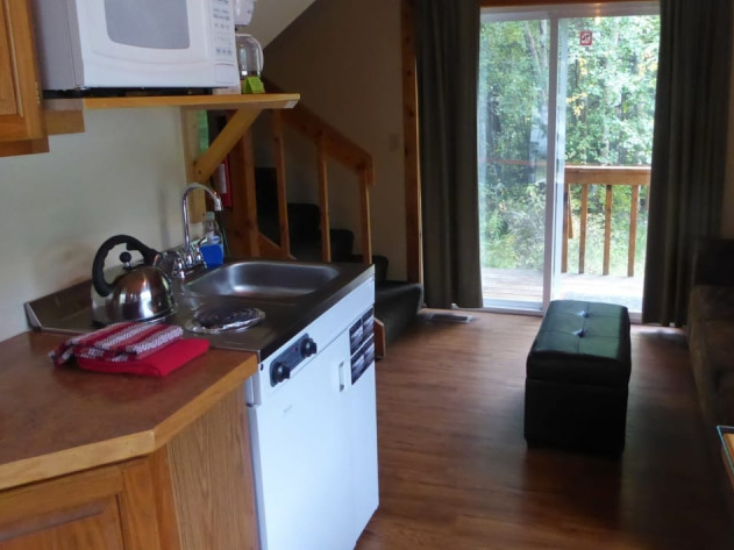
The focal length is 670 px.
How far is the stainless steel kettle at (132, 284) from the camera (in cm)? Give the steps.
Edge pixels: (126, 234), (126, 322)
Real size ≈ 23.3 cm
Apparent size = 322 - 234 = 88 px
Depth = focal length · real size / apparent size = 670 · 23.3 / 88 = 177.4 cm
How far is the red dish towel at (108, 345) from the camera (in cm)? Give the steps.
Edge pixels: (52, 351), (183, 334)
Real size ≈ 29.5 cm
Apparent size = √((183 - 52)² + (351 - 334)²) = 132 px
Depth = focal length · real size / apparent size = 670 · 29.5 / 132 = 149.7 cm
